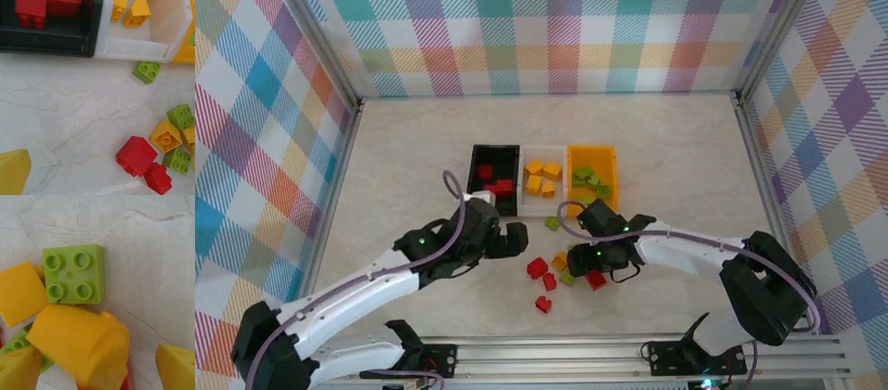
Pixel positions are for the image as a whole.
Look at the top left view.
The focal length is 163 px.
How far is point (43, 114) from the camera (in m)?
0.20
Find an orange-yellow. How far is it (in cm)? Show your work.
Pixel: (166, 136)
Edges: (157, 146), (176, 127)
Span in the image = √((176 - 157)² + (146 - 127)²) = 27 px
Actual span ≈ 4.0 cm
Distance = focal length · actual span / span in the image = 163 · 4.0 / 27 = 24.1 cm
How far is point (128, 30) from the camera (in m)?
0.27
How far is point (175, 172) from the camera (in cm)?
25.3
